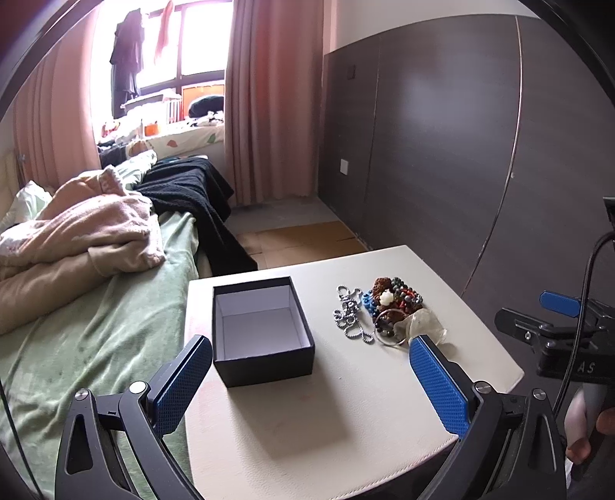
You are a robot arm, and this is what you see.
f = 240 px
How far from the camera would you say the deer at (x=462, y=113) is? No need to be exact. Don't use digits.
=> Deer not found
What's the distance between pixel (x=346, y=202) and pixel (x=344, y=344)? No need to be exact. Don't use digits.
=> One hundred twenty-two centimetres
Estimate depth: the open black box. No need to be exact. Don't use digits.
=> Twenty-nine centimetres
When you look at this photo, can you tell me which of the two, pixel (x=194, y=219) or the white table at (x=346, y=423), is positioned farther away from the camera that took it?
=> Pixel (x=194, y=219)
